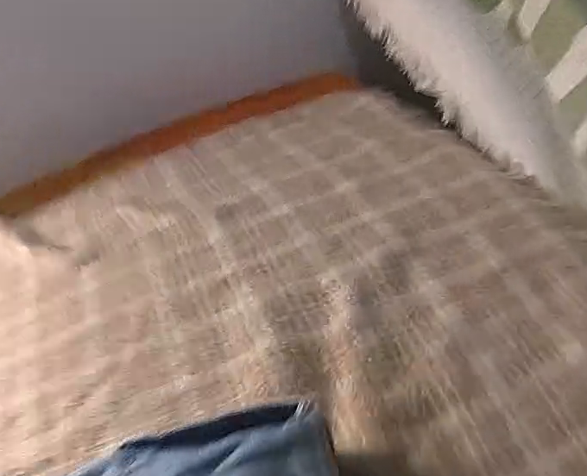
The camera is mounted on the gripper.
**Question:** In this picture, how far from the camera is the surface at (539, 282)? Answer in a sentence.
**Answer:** It's about 25.9 cm away.

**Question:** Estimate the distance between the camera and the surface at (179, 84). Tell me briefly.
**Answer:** Depth: 54.7 cm.

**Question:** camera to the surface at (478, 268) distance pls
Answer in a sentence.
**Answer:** The depth is 27.5 cm.

